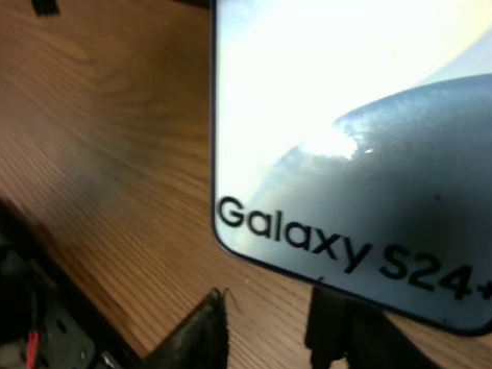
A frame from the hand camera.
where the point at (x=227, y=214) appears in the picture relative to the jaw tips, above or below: above
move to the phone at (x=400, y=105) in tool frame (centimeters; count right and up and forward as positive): (2, 6, 0)
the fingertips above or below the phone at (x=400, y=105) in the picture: below
